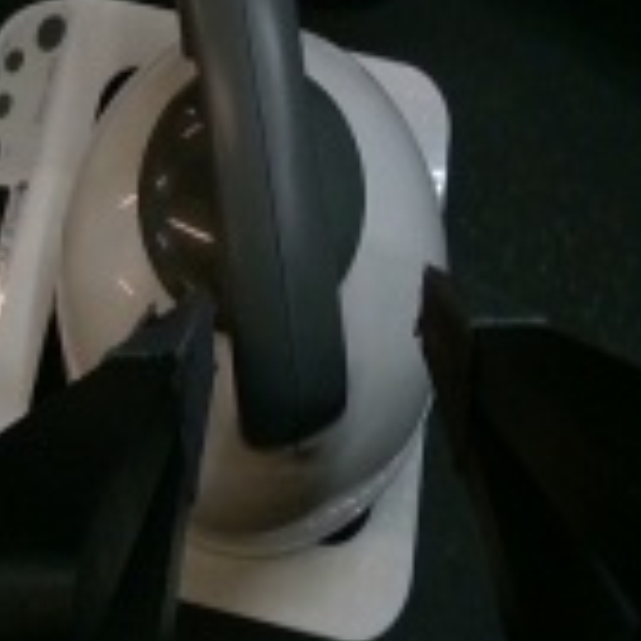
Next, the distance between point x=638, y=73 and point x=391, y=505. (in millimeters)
About 193 mm, straight-line.
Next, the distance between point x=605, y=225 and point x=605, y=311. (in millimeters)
About 29 mm, straight-line.
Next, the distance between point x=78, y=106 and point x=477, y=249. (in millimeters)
About 161 mm, straight-line.
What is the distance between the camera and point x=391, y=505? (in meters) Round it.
About 0.25 m from the camera.
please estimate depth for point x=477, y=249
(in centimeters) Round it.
30 cm, roughly.
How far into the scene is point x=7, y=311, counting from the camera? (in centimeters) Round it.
Roughly 25 cm from the viewpoint.
